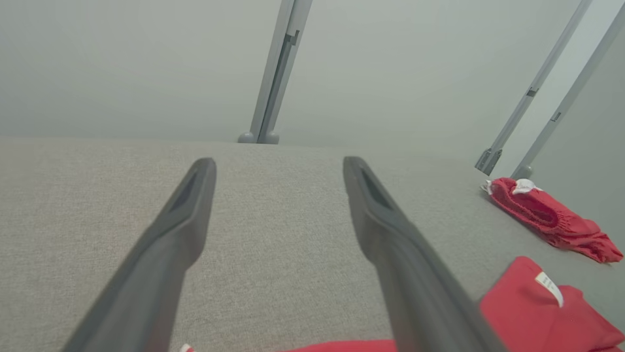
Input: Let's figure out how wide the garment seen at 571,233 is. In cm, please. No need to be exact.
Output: 6 centimeters wide.
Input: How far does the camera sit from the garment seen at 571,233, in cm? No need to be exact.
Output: The garment seen at 571,233 sits about 43 centimeters away.
